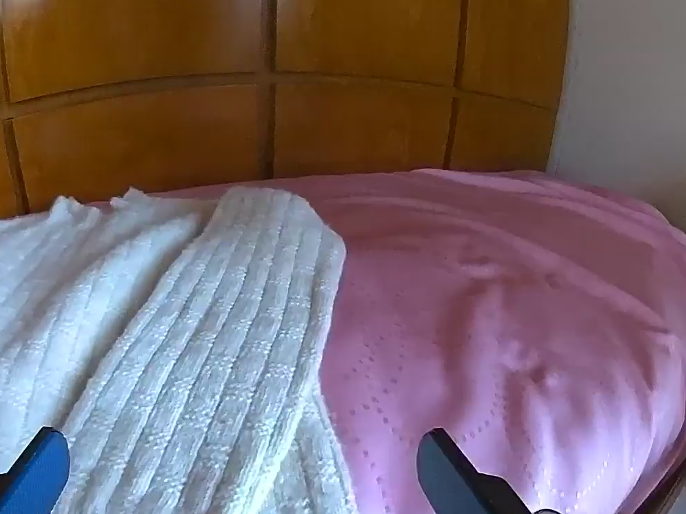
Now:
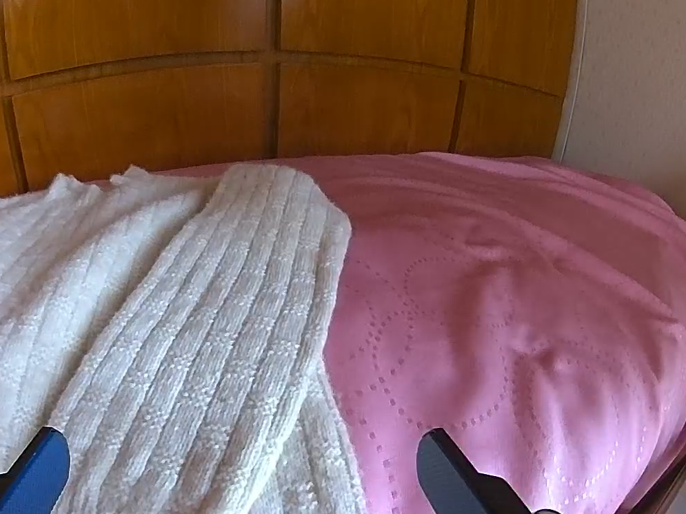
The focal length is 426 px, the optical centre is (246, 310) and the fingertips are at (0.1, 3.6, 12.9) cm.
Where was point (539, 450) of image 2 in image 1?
[529, 464]
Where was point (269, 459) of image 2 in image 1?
[267, 477]
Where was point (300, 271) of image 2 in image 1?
[296, 295]
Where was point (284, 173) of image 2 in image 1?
[280, 197]
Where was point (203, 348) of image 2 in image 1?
[203, 371]
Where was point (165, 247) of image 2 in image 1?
[165, 271]
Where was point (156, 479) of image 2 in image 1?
[159, 498]
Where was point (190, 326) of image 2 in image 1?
[190, 350]
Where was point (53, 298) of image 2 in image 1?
[57, 323]
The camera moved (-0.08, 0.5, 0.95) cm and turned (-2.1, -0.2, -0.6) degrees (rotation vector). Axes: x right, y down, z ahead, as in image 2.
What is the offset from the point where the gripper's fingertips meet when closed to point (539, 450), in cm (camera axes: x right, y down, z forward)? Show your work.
In image 1: (529, 464)
Lens distortion: too large to triangulate
Depth by eye: about 19.9 cm
Right of the camera: about 17.5 cm
Down from the camera: about 8.3 cm
Offset = (right, down, depth) - fingertips = (17.5, 8.3, 19.9) - (0.1, 3.6, 12.9) = (17.4, 4.7, 7.0) cm
Between the fingers? no
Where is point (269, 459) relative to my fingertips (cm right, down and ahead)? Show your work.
In image 1: (267, 477)
Lens distortion: small
With the camera's turn undone = (267, 477) rotated by (2.1, 0.2, 0.6) degrees = (267, 459)
Disparity in x = 267 - 269 = -2 px, too small to triangulate
Depth by eye: about 17.4 cm
Right of the camera: about 1.0 cm
Down from the camera: about 6.4 cm
Offset = (right, down, depth) - fingertips = (1.0, 6.4, 17.4) - (0.1, 3.6, 12.9) = (0.9, 2.8, 4.5) cm
Between the fingers? no
